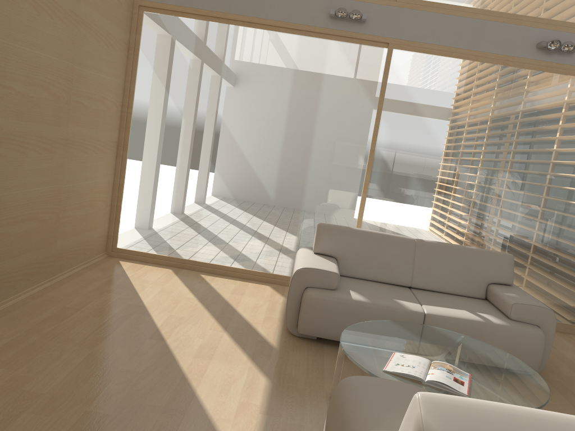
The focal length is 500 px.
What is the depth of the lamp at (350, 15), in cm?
489.4
